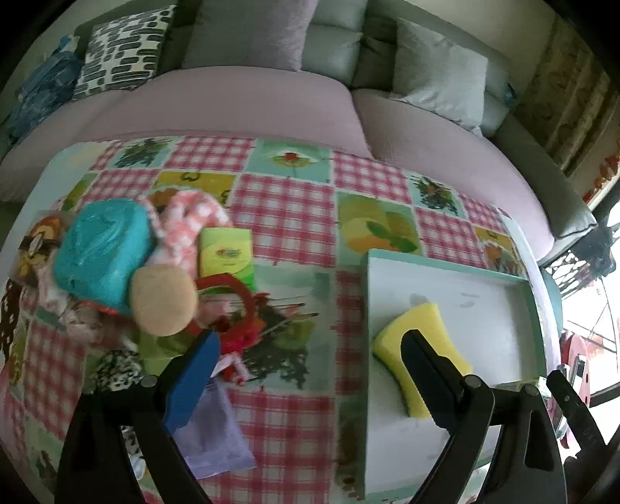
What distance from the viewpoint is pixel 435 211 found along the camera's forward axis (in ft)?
1.072

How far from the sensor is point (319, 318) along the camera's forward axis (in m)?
0.215

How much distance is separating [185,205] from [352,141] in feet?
1.176

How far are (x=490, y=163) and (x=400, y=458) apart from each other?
78.0 centimetres

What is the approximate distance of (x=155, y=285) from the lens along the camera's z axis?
13.1 centimetres

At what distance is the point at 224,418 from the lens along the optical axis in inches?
5.63

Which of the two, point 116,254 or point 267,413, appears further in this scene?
point 267,413

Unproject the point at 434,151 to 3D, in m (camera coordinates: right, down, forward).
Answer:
(0.291, -0.268, 0.452)

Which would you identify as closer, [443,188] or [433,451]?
[433,451]

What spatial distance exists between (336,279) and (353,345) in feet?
0.224

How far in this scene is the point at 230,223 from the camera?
0.720 feet

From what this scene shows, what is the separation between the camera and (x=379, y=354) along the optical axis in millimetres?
184

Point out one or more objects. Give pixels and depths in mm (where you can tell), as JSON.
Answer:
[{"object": "yellow sponge", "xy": [423, 316], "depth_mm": 195}, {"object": "red ring", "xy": [229, 302]}, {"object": "pink-covered sofa", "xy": [252, 101], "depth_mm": 412}, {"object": "green tissue pack", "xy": [227, 252], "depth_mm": 195}, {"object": "lilac paper", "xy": [217, 430], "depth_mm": 136}, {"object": "pink checked cloth", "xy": [186, 216], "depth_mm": 176}]

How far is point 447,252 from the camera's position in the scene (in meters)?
0.289

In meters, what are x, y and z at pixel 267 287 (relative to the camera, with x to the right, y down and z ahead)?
(-0.038, 0.019, 0.220)

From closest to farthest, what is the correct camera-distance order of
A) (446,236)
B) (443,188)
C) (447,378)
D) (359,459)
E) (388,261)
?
(447,378)
(359,459)
(388,261)
(446,236)
(443,188)

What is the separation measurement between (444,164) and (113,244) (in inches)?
22.68

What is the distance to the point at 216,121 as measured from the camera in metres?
0.357
